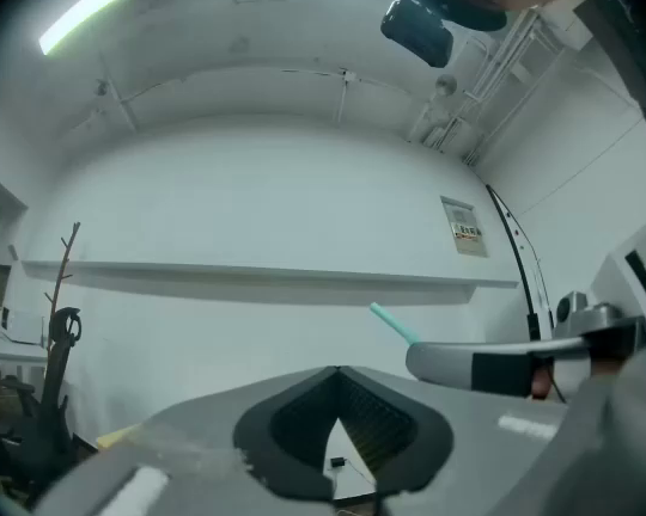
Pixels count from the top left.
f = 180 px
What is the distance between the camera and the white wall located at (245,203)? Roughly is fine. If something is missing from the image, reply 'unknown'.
Approximately 101 centimetres
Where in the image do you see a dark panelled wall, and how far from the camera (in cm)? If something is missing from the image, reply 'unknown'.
unknown
